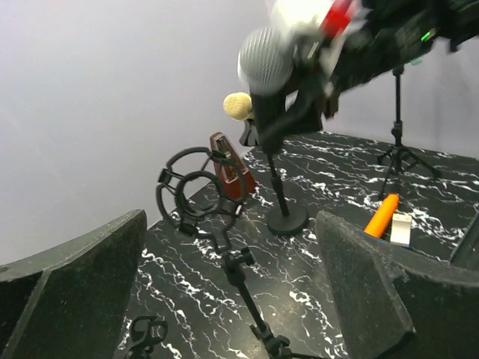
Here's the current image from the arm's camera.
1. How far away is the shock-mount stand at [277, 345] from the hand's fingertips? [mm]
334 millimeters
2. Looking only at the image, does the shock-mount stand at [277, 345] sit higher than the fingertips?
no
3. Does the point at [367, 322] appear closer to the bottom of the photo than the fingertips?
yes
